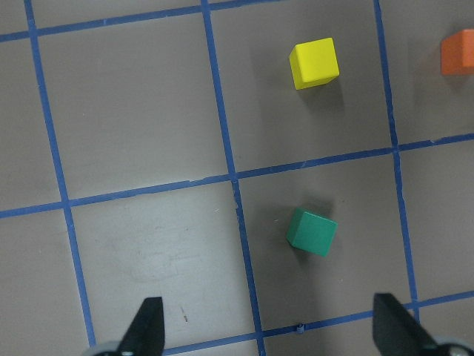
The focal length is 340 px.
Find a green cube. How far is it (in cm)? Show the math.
Pixel: (312, 231)
Opposite edges: (305, 250), (317, 215)
Size in the image = √((317 − 305)² + (250 − 215)²) = 37 px
Physical size ≈ 4.8 cm
Distance = focal length × physical size / size in the image = 340 × 4.8 / 37 = 44.1 cm
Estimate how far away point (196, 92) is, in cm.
48.2
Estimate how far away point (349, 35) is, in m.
0.490
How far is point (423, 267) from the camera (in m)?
0.515
